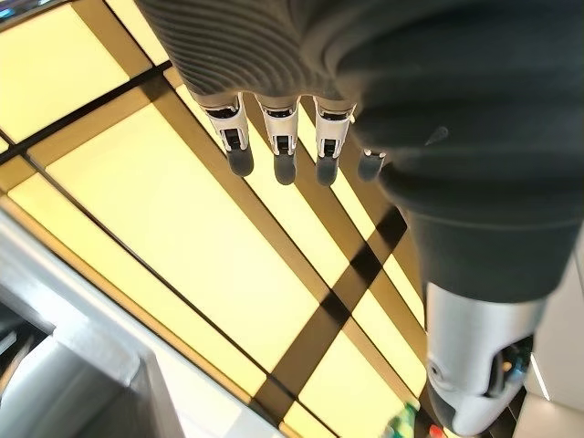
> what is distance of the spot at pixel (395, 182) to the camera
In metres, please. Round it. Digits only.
0.06
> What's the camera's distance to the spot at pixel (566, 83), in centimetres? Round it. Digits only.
5
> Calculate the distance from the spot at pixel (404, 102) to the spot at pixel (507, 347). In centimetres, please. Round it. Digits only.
6
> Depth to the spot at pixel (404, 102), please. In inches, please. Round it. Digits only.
2
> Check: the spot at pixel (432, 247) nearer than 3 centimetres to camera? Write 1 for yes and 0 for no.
0
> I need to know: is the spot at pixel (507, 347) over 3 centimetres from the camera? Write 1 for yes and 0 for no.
1
